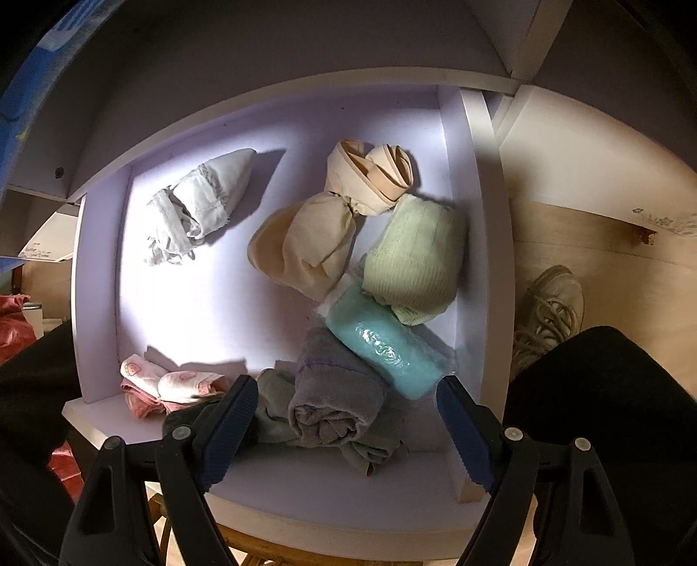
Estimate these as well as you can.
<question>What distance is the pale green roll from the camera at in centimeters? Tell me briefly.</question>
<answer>18.6 centimetres, roughly.</answer>
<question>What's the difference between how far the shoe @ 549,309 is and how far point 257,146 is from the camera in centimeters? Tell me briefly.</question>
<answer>Just about 5.2 centimetres.</answer>
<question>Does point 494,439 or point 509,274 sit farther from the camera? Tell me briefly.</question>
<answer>Farther: point 509,274</answer>
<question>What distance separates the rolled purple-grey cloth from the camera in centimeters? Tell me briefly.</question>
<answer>It's 17.9 centimetres away.</answer>
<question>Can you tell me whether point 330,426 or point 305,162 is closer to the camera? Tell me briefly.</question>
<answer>Point 330,426.</answer>
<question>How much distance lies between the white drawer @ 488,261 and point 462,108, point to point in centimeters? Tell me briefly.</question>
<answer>Best guess: 12.1 centimetres.</answer>
